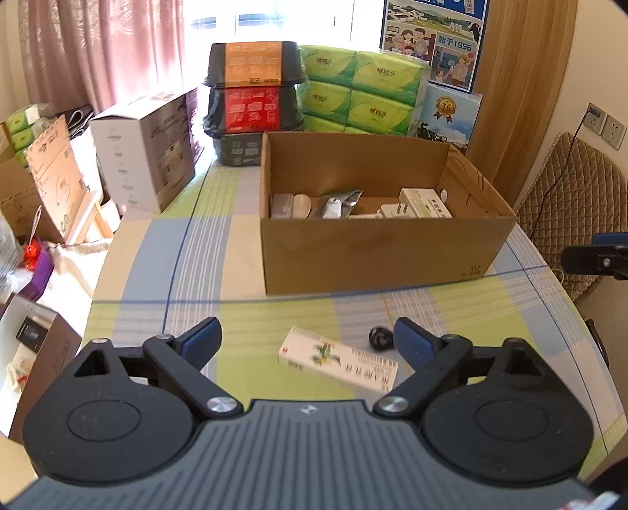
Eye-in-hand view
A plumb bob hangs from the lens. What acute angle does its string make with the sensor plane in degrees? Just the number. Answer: 47
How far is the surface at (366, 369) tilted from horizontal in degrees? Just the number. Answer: 2
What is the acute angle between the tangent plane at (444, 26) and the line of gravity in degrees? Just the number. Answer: 1
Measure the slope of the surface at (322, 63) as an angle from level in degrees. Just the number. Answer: 89
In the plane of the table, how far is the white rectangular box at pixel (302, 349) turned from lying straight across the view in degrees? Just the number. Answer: 20
